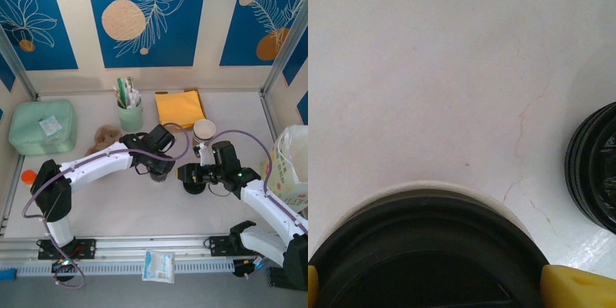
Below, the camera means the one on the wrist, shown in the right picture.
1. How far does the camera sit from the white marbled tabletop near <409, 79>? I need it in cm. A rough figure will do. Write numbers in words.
Twenty-two centimetres
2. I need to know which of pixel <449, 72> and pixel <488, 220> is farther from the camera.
Pixel <449, 72>
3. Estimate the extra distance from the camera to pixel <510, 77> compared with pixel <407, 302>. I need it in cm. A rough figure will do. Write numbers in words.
Fifteen centimetres
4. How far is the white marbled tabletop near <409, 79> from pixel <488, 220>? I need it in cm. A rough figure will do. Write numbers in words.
Fifteen centimetres
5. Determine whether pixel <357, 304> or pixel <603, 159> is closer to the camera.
Pixel <357, 304>
